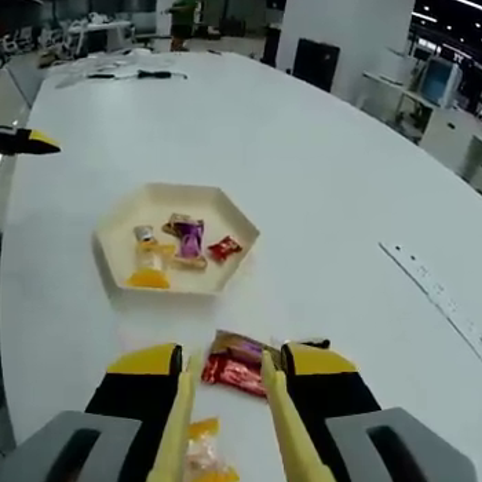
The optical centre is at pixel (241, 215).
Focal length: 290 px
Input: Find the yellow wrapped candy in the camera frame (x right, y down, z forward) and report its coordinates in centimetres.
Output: [-2.4, 20.2, 18.6]
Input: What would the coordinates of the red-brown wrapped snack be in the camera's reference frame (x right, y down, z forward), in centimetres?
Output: [0.3, 14.7, 26.6]
